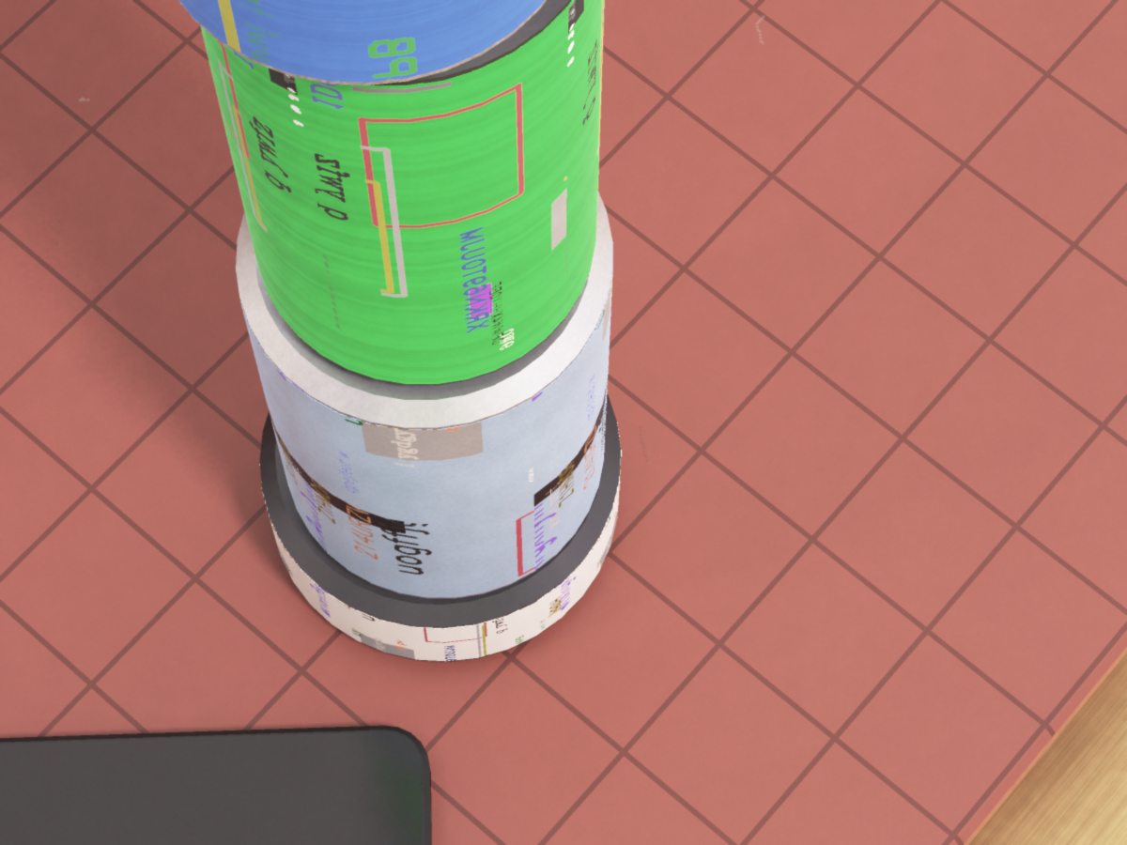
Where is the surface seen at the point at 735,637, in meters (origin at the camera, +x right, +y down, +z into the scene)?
(0.042, 0.052, 0.631)

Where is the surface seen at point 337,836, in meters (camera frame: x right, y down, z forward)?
(-0.052, 0.095, 0.604)

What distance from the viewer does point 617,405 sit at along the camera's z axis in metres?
0.654

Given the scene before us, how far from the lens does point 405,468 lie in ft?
1.704

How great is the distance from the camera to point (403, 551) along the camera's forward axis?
1.857 ft

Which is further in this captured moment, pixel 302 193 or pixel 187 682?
pixel 187 682

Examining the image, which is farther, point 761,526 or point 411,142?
point 761,526

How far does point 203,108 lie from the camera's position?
686 mm

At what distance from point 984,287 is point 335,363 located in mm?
230

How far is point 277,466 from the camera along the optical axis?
61.0cm

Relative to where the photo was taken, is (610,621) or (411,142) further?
(610,621)

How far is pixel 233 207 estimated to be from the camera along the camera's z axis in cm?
67.5

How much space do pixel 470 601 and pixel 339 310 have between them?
0.143m

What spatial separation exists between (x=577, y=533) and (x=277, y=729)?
85 millimetres

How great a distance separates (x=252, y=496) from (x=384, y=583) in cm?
6.8

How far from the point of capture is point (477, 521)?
0.550 meters

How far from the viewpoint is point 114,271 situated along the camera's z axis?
2.192 feet

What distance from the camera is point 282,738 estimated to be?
613 millimetres

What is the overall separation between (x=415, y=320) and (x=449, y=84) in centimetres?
8.2

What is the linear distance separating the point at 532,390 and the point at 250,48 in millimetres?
139

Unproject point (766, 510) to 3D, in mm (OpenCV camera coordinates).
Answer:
(50, 22, 644)
